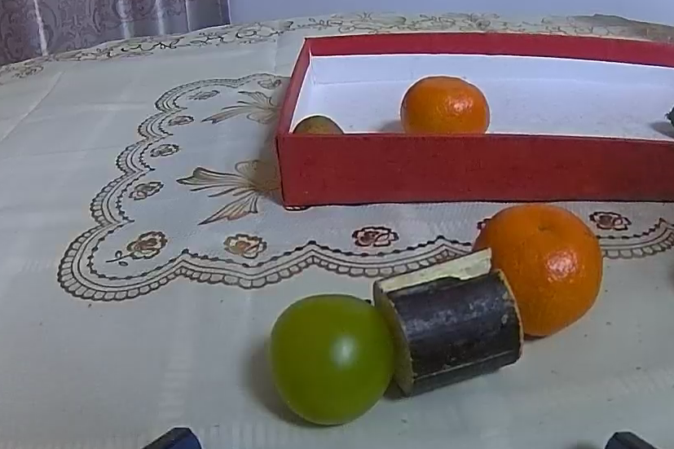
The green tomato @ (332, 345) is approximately 3.1cm in width.
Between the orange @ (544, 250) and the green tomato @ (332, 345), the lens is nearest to the green tomato.
